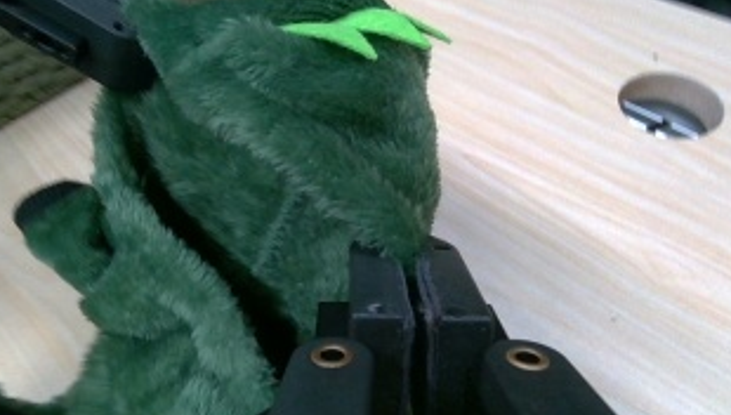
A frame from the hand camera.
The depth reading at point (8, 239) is 257 mm.
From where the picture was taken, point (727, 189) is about 238 mm away.
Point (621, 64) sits 294 mm from the camera.
